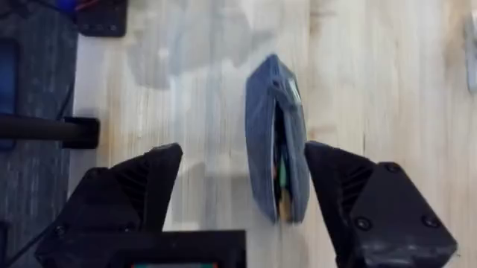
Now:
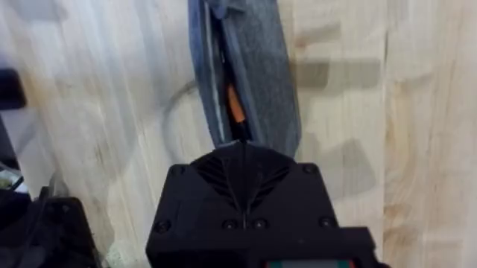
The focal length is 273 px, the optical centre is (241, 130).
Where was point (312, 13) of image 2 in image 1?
[319, 116]
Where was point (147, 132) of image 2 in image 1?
[191, 181]
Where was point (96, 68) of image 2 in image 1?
[165, 127]
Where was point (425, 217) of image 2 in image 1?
out of view
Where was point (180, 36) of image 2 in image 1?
[232, 116]
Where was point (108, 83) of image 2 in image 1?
[170, 140]
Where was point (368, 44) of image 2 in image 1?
[353, 140]
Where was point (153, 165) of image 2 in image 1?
[188, 210]
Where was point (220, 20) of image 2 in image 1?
[282, 109]
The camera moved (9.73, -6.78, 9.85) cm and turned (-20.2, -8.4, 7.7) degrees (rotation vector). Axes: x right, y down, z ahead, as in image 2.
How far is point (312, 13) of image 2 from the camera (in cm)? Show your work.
Same point in image 1: (319, 116)
Lens distortion: small
With the camera's turn undone = (319, 116) rotated by (20.2, 8.4, -7.7) degrees = (365, -6)
Shift in x = 365 − 312 = 53 px
Pixels from centre = 365 − 241 = 124 px
Depth = (focal length × move right − pixels from centre × move ahead) / shift = (273 × 9.73 − 124 × 9.85) / 53 = (2656.29 − 1221.4) / 53 = 1434.89 / 53 = 27.1 cm
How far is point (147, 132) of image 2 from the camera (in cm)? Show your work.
Same point in image 1: (191, 181)
Lens distortion: small
With the camera's turn undone = (191, 181) rotated by (20.2, 8.4, -7.7) degrees = (233, 87)
Shift in x = 233 − 147 = 86 px
Pixels from centre = 233 − 241 = -8 px
Depth = (focal length × move right − pixels from centre × move ahead) / shift = (273 × 9.73 − (-8) × 9.85) / 86 = (2656.29 − (-78.8)) / 86 = 2735.09 / 86 = 31.8 cm
